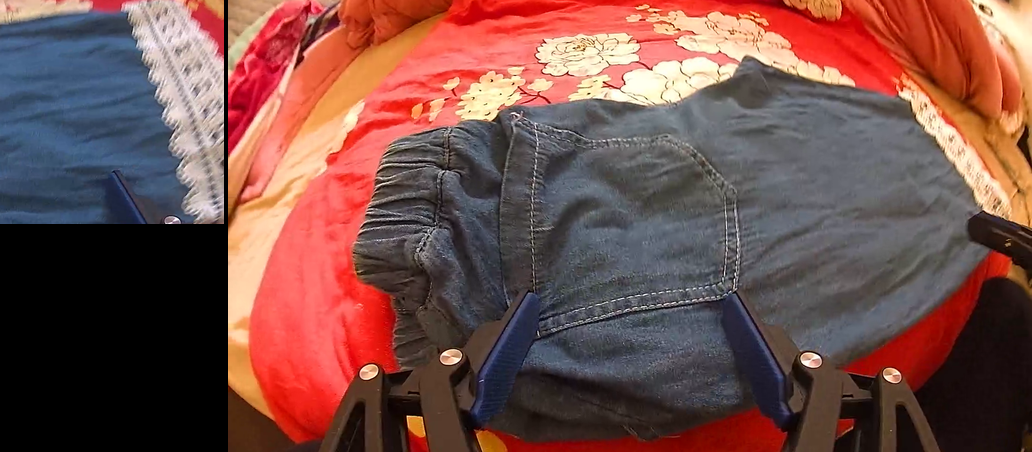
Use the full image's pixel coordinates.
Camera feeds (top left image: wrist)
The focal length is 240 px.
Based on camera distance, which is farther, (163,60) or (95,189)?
(163,60)

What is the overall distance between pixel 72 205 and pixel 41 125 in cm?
5.8

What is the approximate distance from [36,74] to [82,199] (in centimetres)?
10.9

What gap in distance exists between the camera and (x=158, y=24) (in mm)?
210

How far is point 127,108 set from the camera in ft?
0.529

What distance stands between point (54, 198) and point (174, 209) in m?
0.067

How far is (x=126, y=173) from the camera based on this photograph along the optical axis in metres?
0.130

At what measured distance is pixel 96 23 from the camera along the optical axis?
0.221 m

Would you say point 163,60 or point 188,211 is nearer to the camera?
point 188,211

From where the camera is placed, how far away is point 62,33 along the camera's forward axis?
0.717 ft

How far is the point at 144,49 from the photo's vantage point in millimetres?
195

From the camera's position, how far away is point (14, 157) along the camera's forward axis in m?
0.129

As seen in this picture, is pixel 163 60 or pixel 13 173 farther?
pixel 163 60

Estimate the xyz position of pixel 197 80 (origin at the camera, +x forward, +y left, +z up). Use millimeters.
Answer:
(166, -65, 22)

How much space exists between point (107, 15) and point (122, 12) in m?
0.016

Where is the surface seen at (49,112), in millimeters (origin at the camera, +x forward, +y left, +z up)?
(157, 43, 0)

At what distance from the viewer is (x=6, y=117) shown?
0.149 meters
